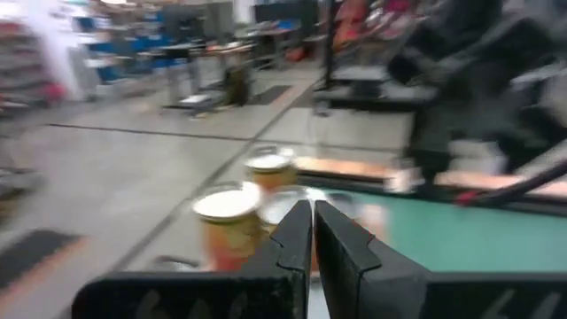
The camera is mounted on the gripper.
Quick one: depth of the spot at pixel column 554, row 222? 0.578 meters.
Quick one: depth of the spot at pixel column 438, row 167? 0.623 meters.
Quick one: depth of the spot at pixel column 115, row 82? 5.184 meters.
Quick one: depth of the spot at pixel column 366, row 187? 0.724 meters.
